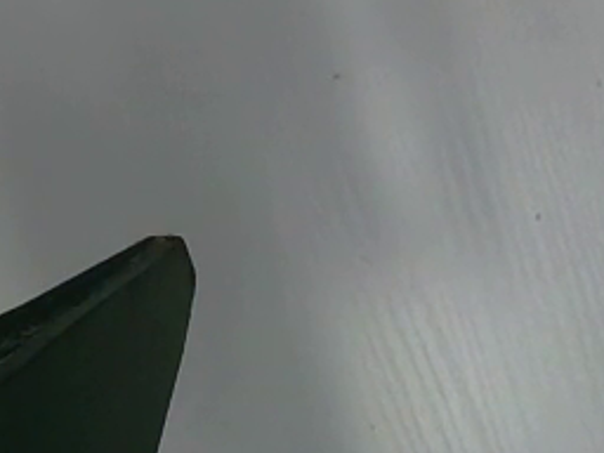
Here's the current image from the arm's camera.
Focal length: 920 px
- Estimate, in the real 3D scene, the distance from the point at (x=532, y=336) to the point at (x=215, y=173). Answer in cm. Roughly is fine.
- About 11 centimetres
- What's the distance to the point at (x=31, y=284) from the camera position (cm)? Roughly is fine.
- About 30 centimetres
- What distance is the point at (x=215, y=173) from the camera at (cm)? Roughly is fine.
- About 29 centimetres
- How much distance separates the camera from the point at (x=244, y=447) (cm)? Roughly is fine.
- About 30 centimetres
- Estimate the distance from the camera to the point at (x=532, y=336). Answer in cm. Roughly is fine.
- About 30 centimetres
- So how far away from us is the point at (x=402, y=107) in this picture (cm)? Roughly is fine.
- About 29 centimetres
